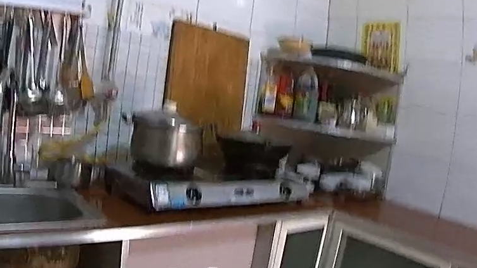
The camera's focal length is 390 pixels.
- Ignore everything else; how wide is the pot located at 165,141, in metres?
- 0.24 meters
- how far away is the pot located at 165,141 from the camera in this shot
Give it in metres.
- 1.23 meters
